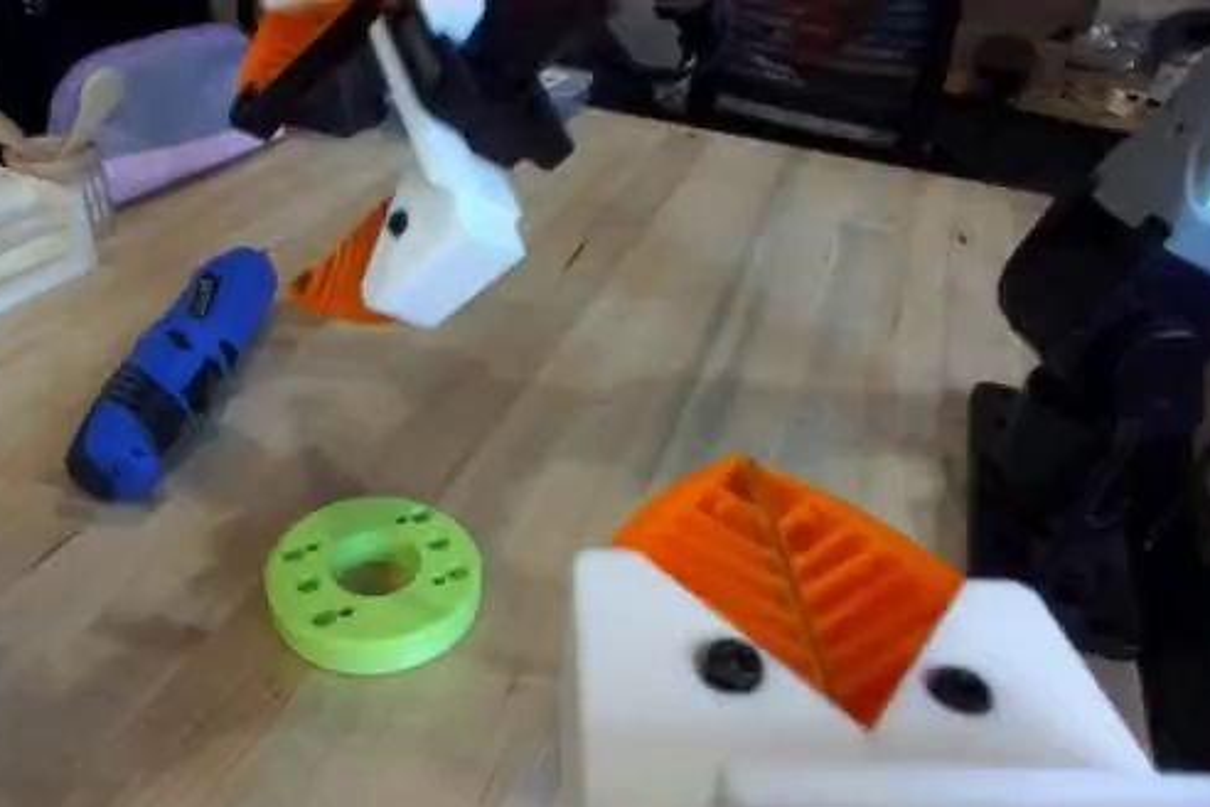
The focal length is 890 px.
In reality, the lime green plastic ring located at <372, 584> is 3.3 inches wide.
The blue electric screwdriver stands 1.8 inches high.
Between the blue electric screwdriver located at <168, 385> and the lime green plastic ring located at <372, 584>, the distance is 6.0 inches.
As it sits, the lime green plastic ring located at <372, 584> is 0.9 inches tall.
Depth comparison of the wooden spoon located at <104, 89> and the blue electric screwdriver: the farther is the wooden spoon.
